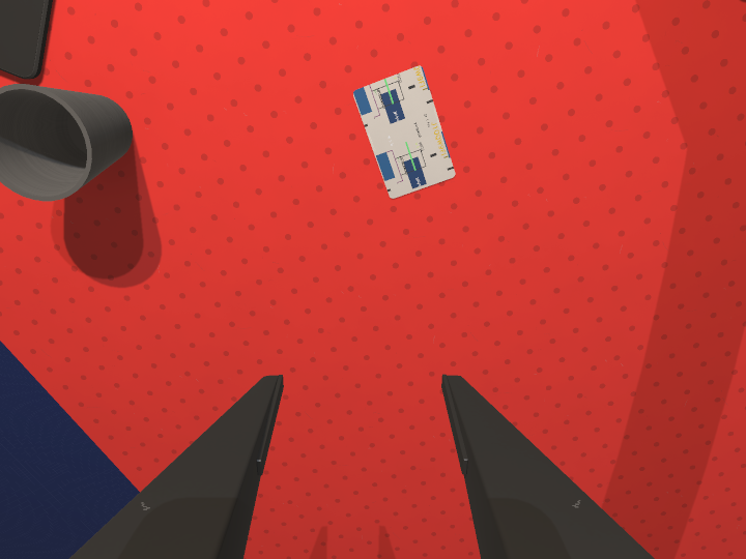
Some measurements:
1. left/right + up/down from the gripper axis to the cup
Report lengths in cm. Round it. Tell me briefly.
The move is 22cm left and 2cm up.
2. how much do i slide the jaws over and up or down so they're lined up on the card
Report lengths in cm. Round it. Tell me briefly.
Jog 3cm right and 3cm up.
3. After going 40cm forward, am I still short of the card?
No.
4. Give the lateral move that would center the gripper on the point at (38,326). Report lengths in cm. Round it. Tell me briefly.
29cm left.
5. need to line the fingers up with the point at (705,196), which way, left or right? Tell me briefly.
I'd say right.
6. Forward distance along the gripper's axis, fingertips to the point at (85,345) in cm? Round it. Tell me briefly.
Approximately 30cm.
